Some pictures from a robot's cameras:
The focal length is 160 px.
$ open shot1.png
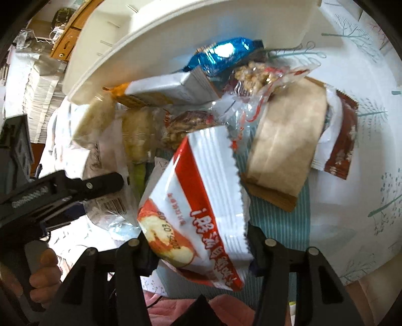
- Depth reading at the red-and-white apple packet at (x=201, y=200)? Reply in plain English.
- The camera sees the red-and-white apple packet at (x=201, y=200) at a depth of 71 mm.
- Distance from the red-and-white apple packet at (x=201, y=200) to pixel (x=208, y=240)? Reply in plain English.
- Between pixel (x=208, y=240) and the red-and-white apple packet at (x=201, y=200), the distance is 23 mm.
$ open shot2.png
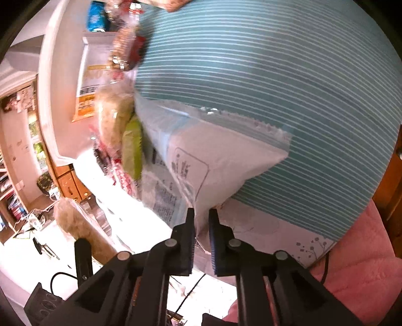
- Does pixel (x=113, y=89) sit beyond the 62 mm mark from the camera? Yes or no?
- yes
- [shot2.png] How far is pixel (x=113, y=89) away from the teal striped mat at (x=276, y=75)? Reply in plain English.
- Pixel (x=113, y=89) and the teal striped mat at (x=276, y=75) are 171 mm apart.
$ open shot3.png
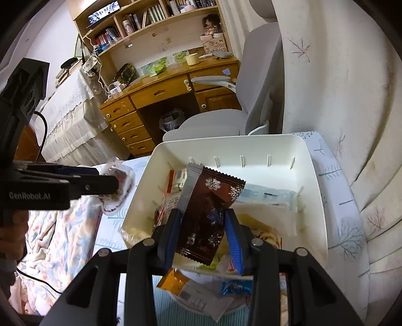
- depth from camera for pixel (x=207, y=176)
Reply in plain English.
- The distance from the camera to pixel (x=207, y=176) is 128 mm.
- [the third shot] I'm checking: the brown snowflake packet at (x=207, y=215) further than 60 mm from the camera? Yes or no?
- yes
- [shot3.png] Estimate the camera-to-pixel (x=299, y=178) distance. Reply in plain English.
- Pixel (x=299, y=178) sits 262 mm from the camera.
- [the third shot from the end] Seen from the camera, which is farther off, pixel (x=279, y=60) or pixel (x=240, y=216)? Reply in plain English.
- For pixel (x=279, y=60) versus pixel (x=240, y=216), the deeper object is pixel (x=279, y=60).
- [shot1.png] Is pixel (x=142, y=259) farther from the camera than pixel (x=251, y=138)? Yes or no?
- no
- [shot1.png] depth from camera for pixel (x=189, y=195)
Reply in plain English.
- In camera coordinates, pixel (x=189, y=195) has a depth of 71 mm.
